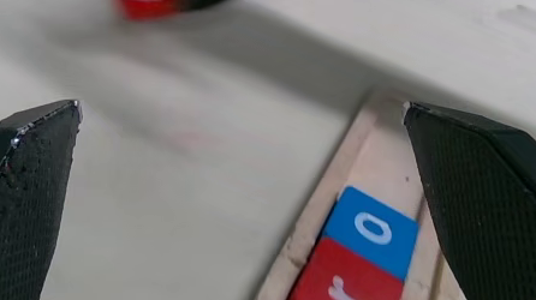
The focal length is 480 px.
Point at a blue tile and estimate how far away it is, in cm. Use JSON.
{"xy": [363, 225], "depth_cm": 17.9}
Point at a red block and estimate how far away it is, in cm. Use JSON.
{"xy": [345, 298], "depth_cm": 15.3}
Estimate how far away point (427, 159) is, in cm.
9.3
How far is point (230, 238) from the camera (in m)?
0.173
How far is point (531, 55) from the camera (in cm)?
36.8
